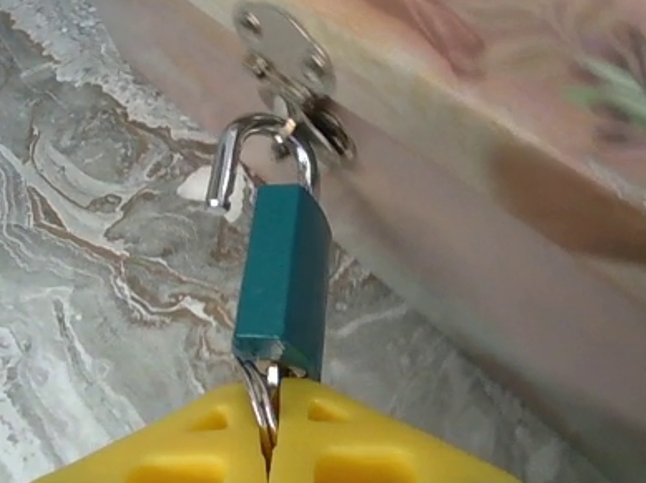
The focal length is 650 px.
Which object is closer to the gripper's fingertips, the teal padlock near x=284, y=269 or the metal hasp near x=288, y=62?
the teal padlock
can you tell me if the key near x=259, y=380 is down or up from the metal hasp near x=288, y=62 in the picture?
down
